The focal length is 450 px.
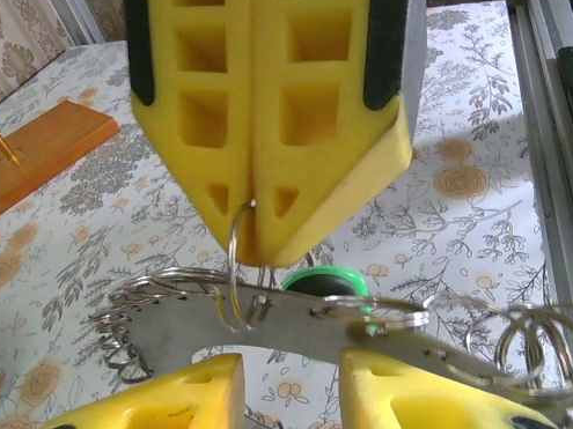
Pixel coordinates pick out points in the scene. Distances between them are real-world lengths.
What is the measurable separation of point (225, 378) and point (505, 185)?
318mm

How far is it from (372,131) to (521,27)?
0.539 metres

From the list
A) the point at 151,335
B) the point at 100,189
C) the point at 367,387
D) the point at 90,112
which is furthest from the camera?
the point at 90,112

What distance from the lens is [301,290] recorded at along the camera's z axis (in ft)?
0.333

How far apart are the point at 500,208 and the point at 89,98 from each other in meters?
0.538

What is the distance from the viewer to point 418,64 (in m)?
0.081

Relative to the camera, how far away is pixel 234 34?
7.6 centimetres

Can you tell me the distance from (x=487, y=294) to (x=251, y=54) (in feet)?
0.825

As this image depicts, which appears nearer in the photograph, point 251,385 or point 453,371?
point 453,371

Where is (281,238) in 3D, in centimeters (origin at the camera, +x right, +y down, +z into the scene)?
(-0.1, 0.4, 8.1)

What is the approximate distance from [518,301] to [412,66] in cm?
24.0

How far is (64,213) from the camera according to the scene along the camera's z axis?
17.06 inches

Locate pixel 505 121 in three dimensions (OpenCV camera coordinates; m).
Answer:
(0.190, -0.081, 0.390)

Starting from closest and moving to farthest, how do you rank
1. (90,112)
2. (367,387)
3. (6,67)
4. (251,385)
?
1. (367,387)
2. (251,385)
3. (90,112)
4. (6,67)

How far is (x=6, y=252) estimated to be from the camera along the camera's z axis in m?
0.410

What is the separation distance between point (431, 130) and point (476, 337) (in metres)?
0.207

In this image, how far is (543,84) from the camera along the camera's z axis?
42.2 cm

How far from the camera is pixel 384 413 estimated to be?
0.066m

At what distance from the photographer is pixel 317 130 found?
0.081m

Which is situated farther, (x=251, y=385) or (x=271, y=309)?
(x=251, y=385)

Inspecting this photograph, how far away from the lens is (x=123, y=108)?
0.571 metres

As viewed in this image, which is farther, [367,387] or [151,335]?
[151,335]

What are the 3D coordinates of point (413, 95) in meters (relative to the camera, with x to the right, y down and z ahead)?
(0.023, -0.021, 0.080)
